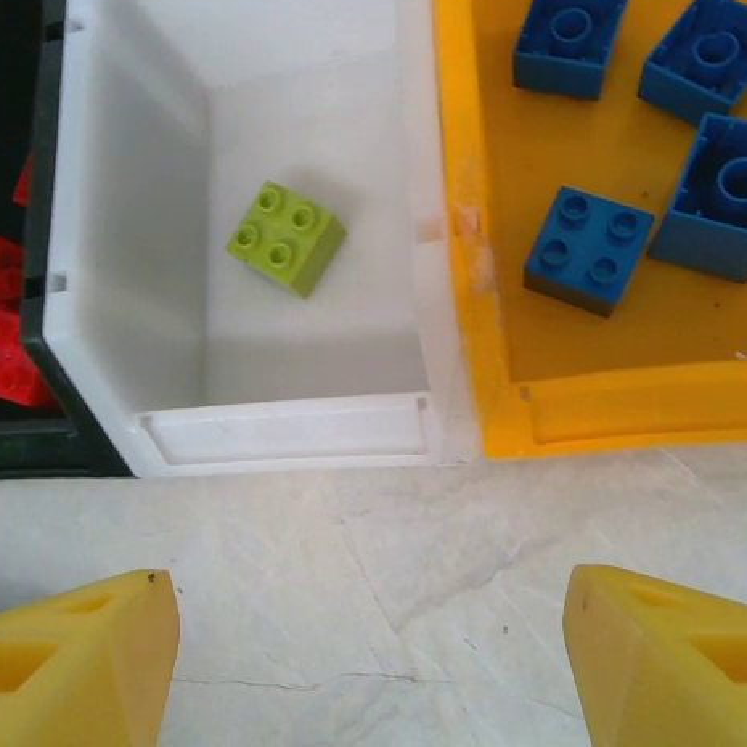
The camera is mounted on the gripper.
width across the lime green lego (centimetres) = 4
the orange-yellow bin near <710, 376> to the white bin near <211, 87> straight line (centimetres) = 23
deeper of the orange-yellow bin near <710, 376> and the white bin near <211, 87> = white bin
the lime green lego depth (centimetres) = 23
